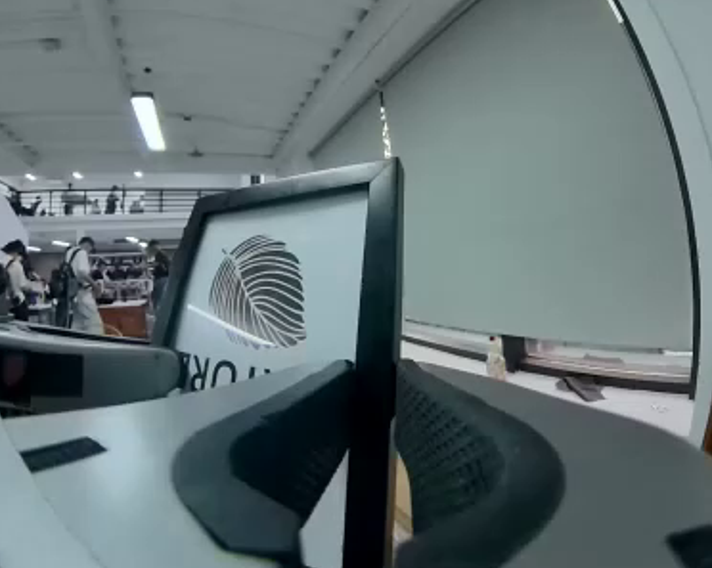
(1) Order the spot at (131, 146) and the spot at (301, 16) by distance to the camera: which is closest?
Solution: The spot at (301, 16) is nearer.
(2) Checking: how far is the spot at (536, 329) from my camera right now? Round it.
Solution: That's 5 ft.
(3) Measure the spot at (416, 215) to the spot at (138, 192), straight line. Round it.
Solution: Around 19 ft, point to point.
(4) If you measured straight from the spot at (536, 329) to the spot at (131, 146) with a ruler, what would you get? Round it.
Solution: ~20 ft
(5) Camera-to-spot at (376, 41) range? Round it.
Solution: The spot at (376, 41) sits about 6 ft away.
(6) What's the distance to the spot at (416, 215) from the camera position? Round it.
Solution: I'd estimate 8 ft.
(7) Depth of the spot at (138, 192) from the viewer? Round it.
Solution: 17 ft from the camera.
